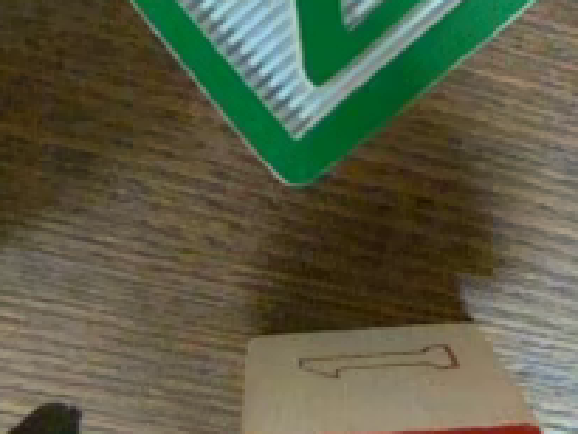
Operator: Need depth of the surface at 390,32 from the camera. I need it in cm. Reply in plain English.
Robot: The z-distance from the camera to the surface at 390,32 is 8.3 centimeters.
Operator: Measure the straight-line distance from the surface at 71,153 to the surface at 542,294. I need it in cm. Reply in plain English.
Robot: The surface at 542,294 lies at a distance from the surface at 71,153 of about 6.4 centimeters.
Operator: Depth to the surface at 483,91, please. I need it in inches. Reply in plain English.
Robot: The surface at 483,91 appears at a camera distance of 4.6 inches.
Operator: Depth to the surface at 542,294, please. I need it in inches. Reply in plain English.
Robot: The surface at 542,294 lies at roughly 4.8 inches from the camera.
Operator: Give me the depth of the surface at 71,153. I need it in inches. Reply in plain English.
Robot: In camera coordinates, the surface at 71,153 has a depth of 4.6 inches.
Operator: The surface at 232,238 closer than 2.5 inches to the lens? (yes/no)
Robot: No
